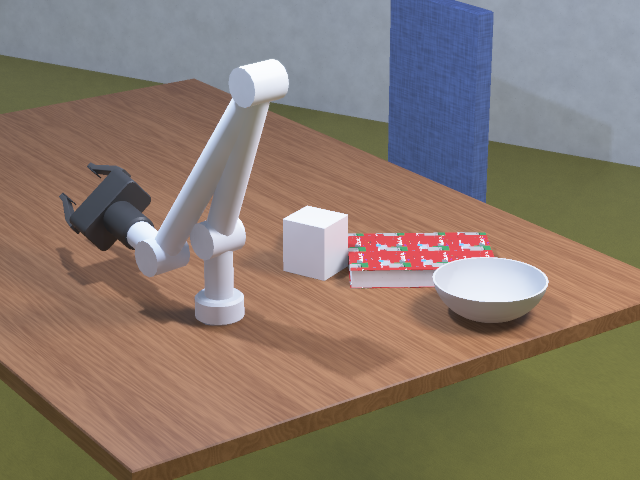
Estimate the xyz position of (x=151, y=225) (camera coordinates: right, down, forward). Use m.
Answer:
(-0.243, -0.021, 2.286)

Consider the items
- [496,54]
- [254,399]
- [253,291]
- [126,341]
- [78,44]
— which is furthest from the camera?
[78,44]

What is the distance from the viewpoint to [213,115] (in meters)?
3.146

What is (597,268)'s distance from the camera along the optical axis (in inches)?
94.96

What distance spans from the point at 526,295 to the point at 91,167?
69.0 cm

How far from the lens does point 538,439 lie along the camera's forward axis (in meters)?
3.165

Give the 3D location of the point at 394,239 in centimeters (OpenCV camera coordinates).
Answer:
(11.5, -0.1, 244.4)

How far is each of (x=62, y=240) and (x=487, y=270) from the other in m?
0.687

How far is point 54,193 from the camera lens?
272.2 cm

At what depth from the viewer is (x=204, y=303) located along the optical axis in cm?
220.7

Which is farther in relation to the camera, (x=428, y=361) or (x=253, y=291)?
(x=253, y=291)

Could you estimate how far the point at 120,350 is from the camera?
2143 millimetres

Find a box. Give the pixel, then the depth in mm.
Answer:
(315, 243), 2351 mm

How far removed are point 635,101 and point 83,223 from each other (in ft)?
8.860

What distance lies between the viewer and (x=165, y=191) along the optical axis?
2.732 metres

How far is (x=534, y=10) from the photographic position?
15.552ft

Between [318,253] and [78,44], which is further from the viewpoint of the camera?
[78,44]

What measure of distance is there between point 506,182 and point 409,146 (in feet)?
2.765
